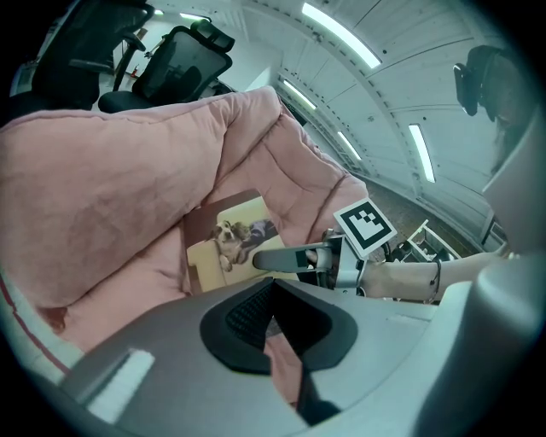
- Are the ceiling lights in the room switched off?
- No, they are on.
- What depth would a depth sensor at the camera report for the cover at (229, 242)? Measure in m.
- Estimated at 0.191 m.
- Is it the surface at (334, 164) or the surface at (177, 171) that's farther from the camera?
- The more distant is the surface at (334, 164).
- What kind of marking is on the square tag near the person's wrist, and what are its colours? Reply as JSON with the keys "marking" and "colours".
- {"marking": "blocky square marker pattern", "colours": ["black", "white"]}
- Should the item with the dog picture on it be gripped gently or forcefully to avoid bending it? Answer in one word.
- Gently
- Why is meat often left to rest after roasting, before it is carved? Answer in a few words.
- So it keeps its juices.
